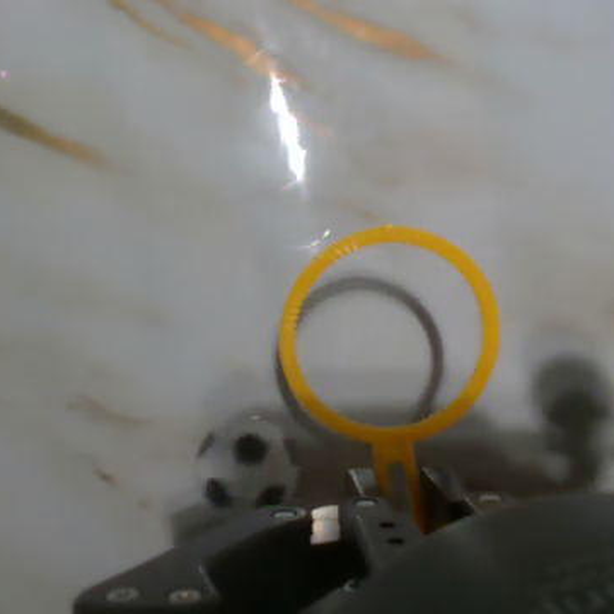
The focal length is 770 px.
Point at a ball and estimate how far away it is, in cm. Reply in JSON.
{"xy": [246, 459], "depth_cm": 24.9}
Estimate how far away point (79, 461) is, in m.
0.282
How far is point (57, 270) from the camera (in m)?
0.279
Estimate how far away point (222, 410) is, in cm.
28.1
